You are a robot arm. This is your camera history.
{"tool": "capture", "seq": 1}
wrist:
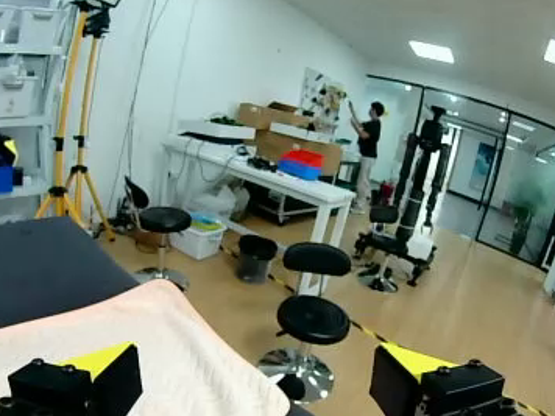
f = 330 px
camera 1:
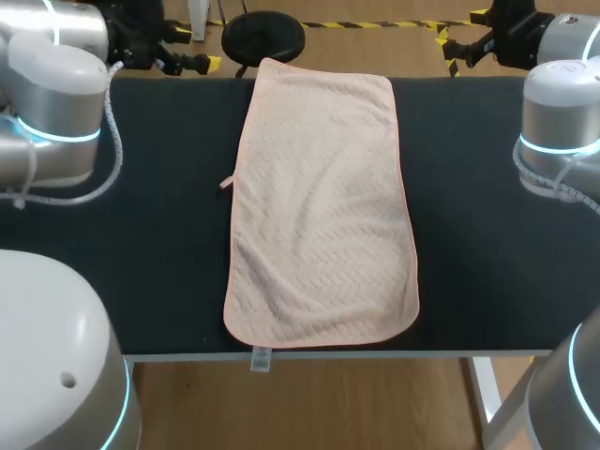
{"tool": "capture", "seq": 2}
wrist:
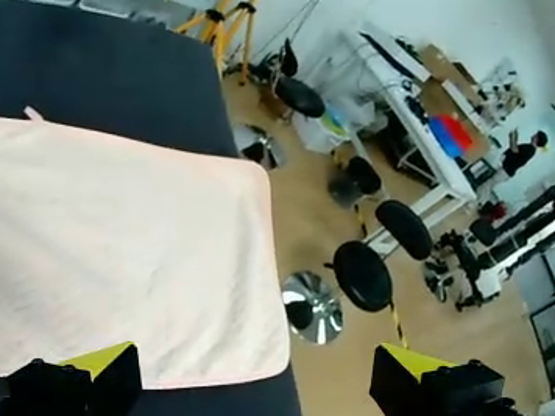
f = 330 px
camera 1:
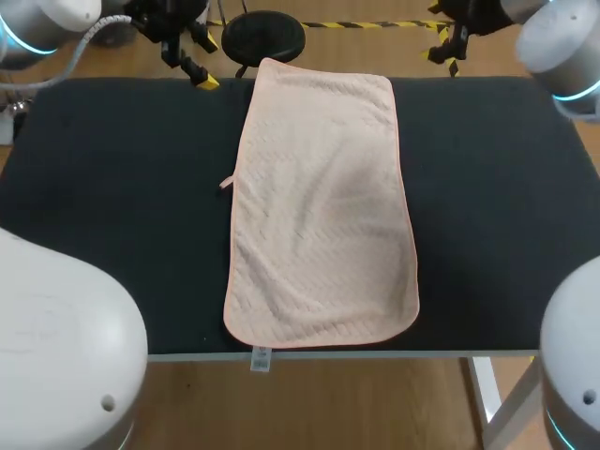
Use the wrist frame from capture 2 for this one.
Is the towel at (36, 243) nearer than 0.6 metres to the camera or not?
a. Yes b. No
a
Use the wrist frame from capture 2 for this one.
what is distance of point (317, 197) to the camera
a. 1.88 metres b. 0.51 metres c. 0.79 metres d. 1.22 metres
a
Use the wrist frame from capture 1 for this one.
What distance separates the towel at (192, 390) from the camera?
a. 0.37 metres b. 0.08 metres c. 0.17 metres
a
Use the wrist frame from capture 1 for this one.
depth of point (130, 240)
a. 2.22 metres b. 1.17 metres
a
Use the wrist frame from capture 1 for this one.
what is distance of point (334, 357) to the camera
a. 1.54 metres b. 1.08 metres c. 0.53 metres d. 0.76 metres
a
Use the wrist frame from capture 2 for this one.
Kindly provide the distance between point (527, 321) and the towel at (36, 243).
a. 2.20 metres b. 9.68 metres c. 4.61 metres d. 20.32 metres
c
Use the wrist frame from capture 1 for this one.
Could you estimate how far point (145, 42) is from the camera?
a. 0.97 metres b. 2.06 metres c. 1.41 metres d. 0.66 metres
b
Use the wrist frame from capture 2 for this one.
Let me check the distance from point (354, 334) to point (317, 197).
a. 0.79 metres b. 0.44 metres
a
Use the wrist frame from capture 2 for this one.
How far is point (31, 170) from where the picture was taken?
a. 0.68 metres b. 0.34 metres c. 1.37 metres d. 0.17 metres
b
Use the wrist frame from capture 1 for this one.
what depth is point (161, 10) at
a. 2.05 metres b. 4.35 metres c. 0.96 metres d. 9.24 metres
a
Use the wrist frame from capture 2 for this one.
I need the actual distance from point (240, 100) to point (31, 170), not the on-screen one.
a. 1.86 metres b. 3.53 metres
a
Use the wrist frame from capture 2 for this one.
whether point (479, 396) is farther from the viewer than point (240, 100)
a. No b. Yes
a
